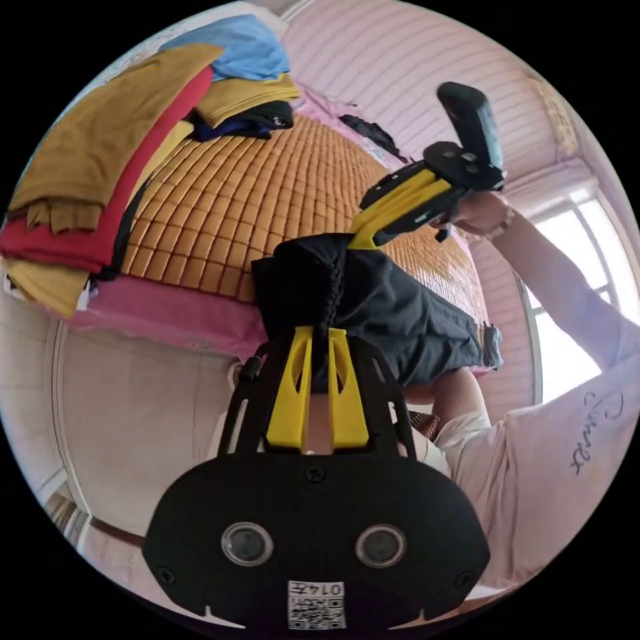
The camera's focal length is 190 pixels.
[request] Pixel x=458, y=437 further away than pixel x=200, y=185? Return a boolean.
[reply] True
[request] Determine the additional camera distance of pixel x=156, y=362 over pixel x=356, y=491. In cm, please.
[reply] About 61.8 centimeters
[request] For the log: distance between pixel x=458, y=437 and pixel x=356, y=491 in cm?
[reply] About 74.1 centimeters
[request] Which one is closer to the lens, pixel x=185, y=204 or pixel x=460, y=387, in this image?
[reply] Pixel x=185, y=204
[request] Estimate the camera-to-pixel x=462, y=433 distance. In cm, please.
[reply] About 49.7 centimeters
